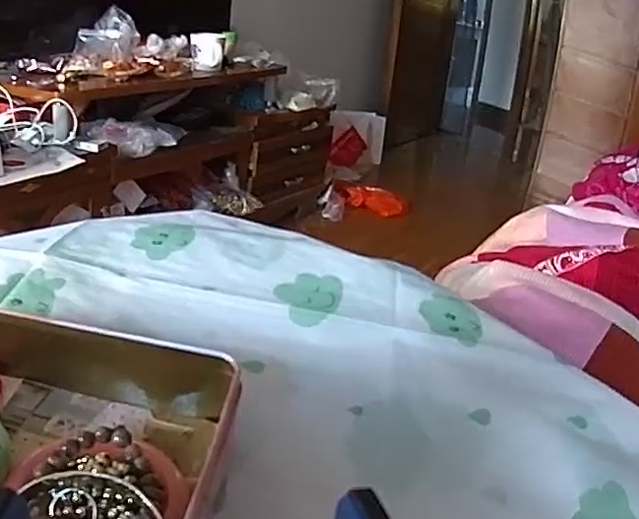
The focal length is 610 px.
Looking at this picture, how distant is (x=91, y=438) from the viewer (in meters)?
0.233

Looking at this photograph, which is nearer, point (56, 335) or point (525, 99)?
point (56, 335)

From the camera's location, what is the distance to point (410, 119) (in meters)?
3.487

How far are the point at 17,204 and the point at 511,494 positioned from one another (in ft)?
3.621

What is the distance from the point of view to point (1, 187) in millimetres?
1045

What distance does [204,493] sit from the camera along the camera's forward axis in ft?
0.617

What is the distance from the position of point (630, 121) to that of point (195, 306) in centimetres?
277.7

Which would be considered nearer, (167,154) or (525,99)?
(167,154)

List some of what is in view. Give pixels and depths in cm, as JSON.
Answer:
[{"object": "bedsheet", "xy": [441, 421], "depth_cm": 30.6}]

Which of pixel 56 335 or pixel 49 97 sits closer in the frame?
pixel 56 335

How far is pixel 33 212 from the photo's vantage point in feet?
3.822

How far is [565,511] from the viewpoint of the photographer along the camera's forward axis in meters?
0.257

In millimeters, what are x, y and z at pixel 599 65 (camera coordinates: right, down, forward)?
(1372, -941, 2570)

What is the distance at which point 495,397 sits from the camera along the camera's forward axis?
12.99 inches

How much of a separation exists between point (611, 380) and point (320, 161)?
5.722 ft

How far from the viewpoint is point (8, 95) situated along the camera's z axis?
1221 millimetres

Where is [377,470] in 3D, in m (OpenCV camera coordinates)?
(0.030, 0.096, 0.270)

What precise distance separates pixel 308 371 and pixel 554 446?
0.470ft
